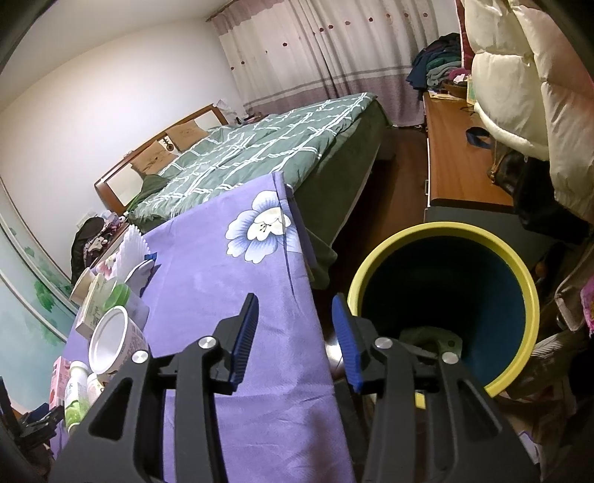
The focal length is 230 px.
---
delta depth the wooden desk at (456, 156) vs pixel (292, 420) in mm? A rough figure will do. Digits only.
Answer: 447
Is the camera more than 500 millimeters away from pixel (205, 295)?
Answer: no
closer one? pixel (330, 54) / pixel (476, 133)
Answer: pixel (476, 133)
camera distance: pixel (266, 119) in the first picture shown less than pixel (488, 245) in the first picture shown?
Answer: no
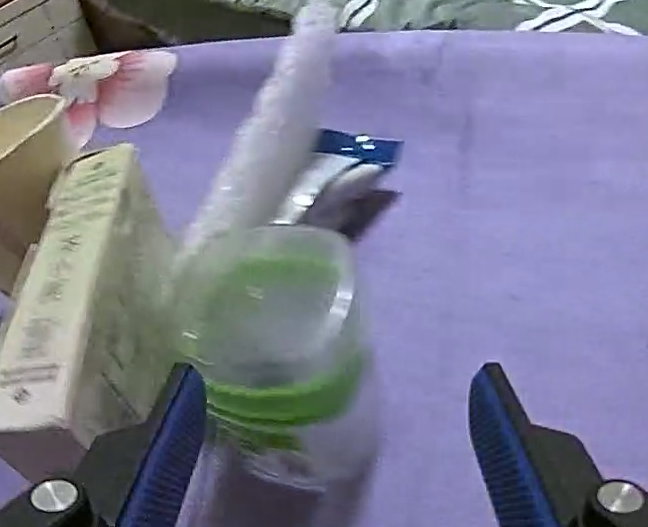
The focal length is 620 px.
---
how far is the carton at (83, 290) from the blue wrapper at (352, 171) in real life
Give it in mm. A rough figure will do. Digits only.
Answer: 130
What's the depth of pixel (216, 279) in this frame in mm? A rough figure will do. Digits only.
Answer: 169
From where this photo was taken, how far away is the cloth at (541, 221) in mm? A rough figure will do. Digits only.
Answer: 245
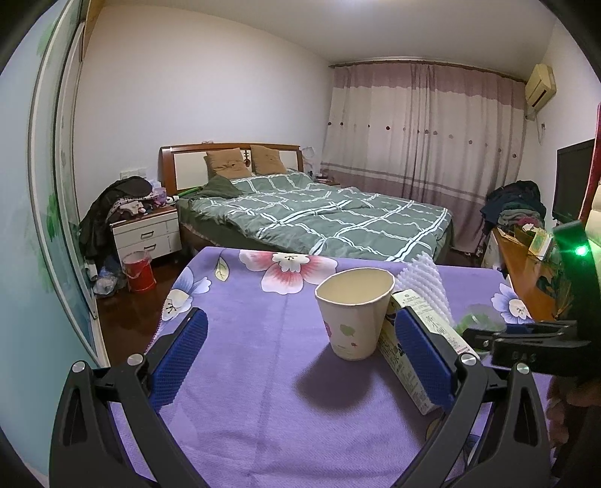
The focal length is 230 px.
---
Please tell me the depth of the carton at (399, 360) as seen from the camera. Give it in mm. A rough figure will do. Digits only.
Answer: 201
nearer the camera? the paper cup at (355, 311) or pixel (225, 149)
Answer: paper cup at (355, 311)
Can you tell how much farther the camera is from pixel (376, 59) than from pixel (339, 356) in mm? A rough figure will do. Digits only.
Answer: 2201
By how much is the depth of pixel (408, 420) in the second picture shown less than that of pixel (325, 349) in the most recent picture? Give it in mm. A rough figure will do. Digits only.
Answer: 41
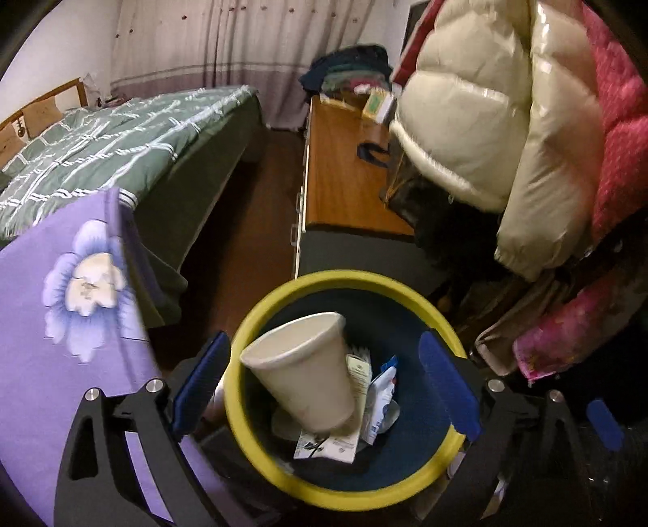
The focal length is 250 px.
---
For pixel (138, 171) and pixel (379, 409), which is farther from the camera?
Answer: pixel (138, 171)
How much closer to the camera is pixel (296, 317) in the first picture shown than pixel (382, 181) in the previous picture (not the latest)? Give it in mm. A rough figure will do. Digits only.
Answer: 2816
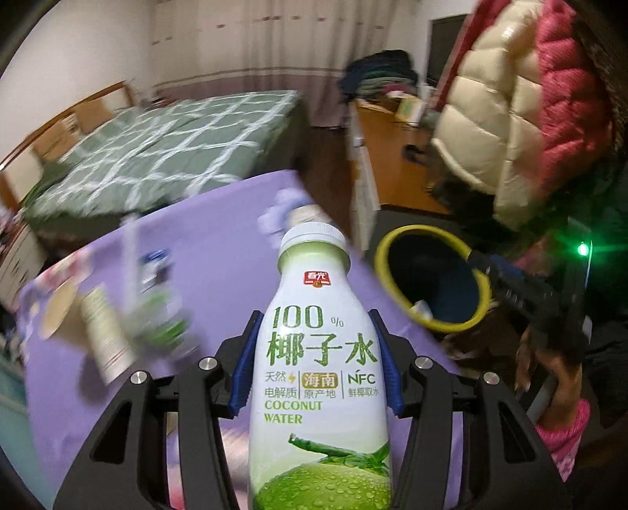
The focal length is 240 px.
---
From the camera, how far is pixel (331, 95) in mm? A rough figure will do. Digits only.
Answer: 2343
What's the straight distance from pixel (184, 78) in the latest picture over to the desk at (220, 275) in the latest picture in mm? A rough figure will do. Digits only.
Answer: 3328
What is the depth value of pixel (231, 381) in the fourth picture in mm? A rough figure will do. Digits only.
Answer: 170
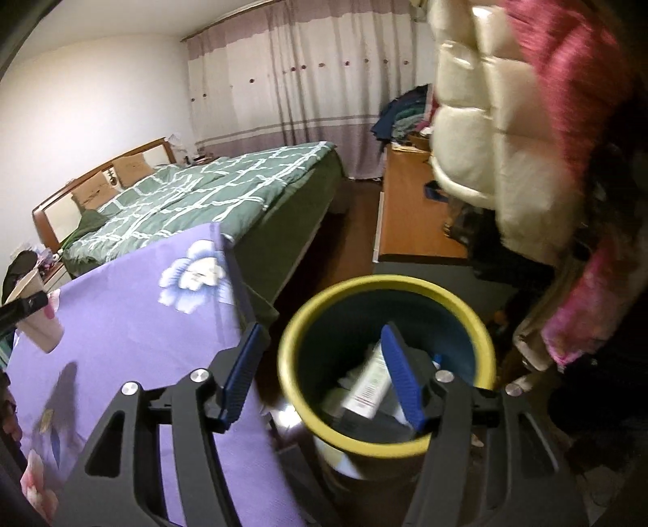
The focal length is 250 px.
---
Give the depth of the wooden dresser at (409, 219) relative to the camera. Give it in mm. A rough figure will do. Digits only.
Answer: 728
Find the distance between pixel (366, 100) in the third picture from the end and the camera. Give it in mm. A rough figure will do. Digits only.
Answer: 1337
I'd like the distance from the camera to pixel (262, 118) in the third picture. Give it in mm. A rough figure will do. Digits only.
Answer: 2487
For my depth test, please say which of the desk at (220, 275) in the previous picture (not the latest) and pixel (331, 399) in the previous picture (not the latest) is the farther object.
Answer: desk at (220, 275) in the previous picture (not the latest)
